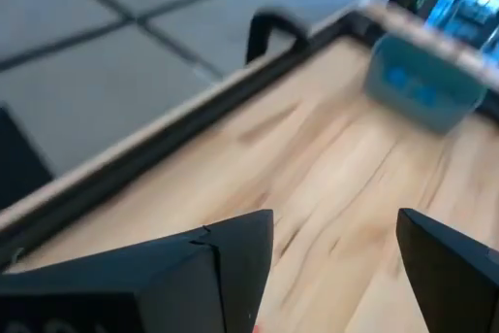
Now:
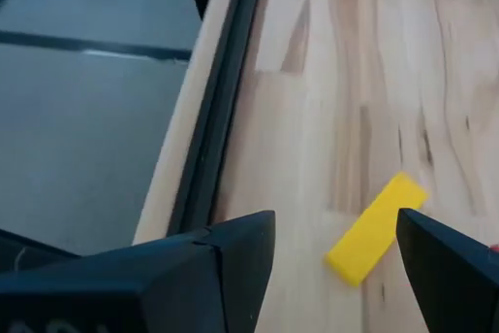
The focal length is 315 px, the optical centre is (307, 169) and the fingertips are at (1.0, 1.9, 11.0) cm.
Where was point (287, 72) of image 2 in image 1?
[240, 141]
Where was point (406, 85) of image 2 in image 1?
[312, 195]
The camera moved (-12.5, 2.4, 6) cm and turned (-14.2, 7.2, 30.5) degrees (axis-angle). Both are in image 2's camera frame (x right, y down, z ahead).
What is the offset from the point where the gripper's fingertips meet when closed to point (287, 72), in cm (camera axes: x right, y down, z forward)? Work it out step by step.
Same point in image 1: (240, 141)
Lens distortion: small
Corrected for the turn = (240, 141) rotated by (14.2, -7.2, -30.5) degrees = (169, 113)
Parallax in x = 169 - 287 = -118 px
Pixels from centre = 169 - 307 = -138 px
Depth = (focal length · move right - pixels from centre · move ahead) / parallax = (315 · (-12.5) - (-138) · 6) / (-118) = (-3937.5 - (-828)) / (-118) = -3109.5 / (-118) = 26.4 cm
Right of the camera = (x - centre x) · depth / focal length = (287 - 307) · 26.4 / 315 = -1.7 cm
Down from the camera = (y - centre y) · depth / focal length = (72 - 169) · 26.4 / 315 = -8.1 cm
From the fingertips = (right, down, depth) - fingertips = (-1.7, -8.1, 26.4) - (1.0, 1.9, 11.0) = (-2.7, -10.0, 15.4) cm
Is that point where the fingertips would close? no
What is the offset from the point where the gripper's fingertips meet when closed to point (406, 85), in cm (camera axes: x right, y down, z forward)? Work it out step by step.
Same point in image 1: (312, 195)
Lens distortion: small
Corrected for the turn = (312, 195) rotated by (14.2, -7.2, -30.5) degrees = (266, 124)
Parallax in x = 266 - 406 = -140 px
Pixels from centre = 266 - 307 = -41 px
Depth = (focal length · move right - pixels from centre · move ahead) / parallax = (315 · (-12.5) - (-41) · 6) / (-140) = (-3937.5 - (-246)) / (-140) = -3691.5 / (-140) = 26.4 cm
Right of the camera = (x - centre x) · depth / focal length = (406 - 307) · 26.4 / 315 = 8.3 cm
Down from the camera = (y - centre y) · depth / focal length = (85 - 169) · 26.4 / 315 = -7.0 cm
From the fingertips = (right, down, depth) - fingertips = (8.3, -7.0, 26.4) - (1.0, 1.9, 11.0) = (7.3, -8.9, 15.4) cm
Is that point where the fingertips would close? no
